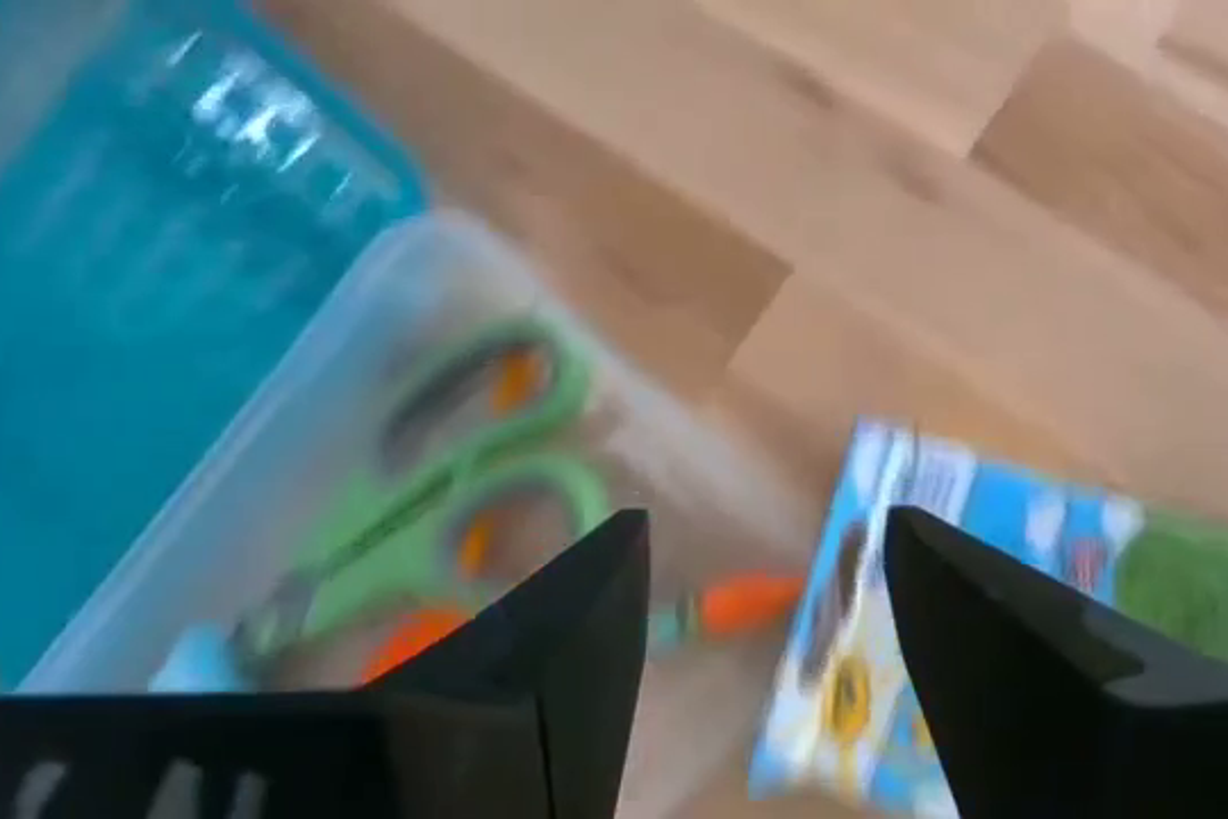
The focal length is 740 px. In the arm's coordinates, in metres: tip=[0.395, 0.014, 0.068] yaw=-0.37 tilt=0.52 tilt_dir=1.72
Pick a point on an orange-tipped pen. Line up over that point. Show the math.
Orange-tipped pen: at (749, 604)
Spot straight below the gripper: (827, 513)
Gap right in the image: about -0.020 m
Gap up in the image: about -0.023 m
Image right, in the arm's axes = (cos(yaw), sin(yaw)) = (cos(-0.37), sin(-0.37)) = (0.932, -0.362)
Image up, in the arm's axes = (-sin(yaw), cos(yaw)) = (0.362, 0.932)
Move = gap right * image right + gap up * image up = -0.020 * (0.932, -0.362) + (-0.023) * (0.362, 0.932) = (-0.027, -0.014) m
Goal = tip + move = (0.395, 0.014) + (-0.027, -0.014) = (0.368, 0.000) m
Length of the move = sqrt((-0.027)^2 + (-0.014)^2) = 0.030 m
Lined up to begin with (within 0.02 m)? 0.030 >= 0.02, so no
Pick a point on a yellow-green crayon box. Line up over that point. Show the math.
Yellow-green crayon box: at (1170, 594)
Spot straight below the gripper: (827, 513)
Gap right in the image: about 0.072 m
Gap up in the image: about -0.017 m
Image right, in the arm's axes = (cos(yaw), sin(yaw)) = (cos(-0.37), sin(-0.37)) = (0.932, -0.362)
Image up, in the arm's axes = (-sin(yaw), cos(yaw)) = (0.362, 0.932)
Move = gap right * image right + gap up * image up = 0.072 * (0.932, -0.362) + (-0.017) * (0.362, 0.932) = (0.061, -0.042) m
Goal = tip + move = (0.395, 0.014) + (0.061, -0.042) = (0.456, -0.028) m
Length of the move = sqrt(0.061^2 + (-0.042)^2) = 0.074 m
Lined up to begin with (within 0.02 m)? 0.074 >= 0.02, so no
